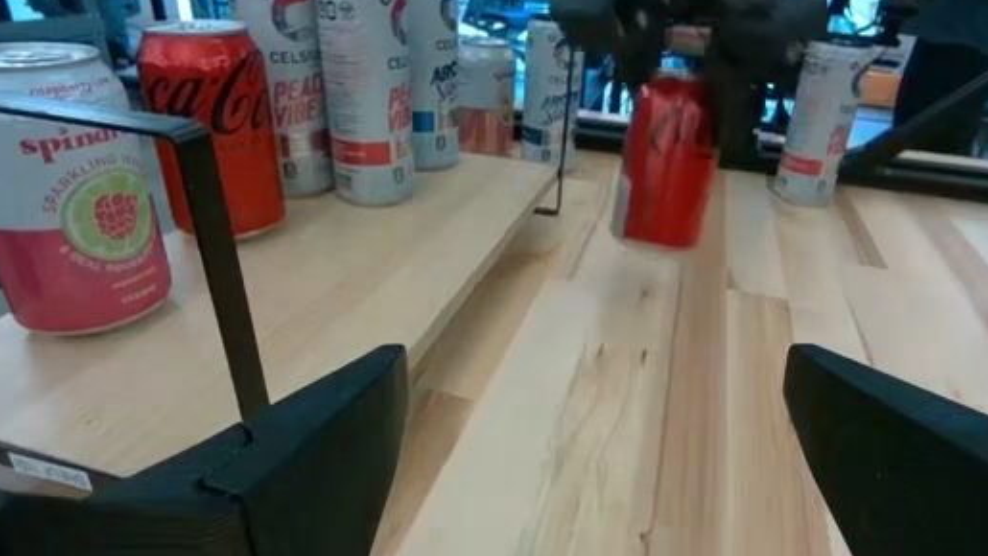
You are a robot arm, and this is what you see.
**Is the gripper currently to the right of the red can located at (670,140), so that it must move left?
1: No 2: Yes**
1

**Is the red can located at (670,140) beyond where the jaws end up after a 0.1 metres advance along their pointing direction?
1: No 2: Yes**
2

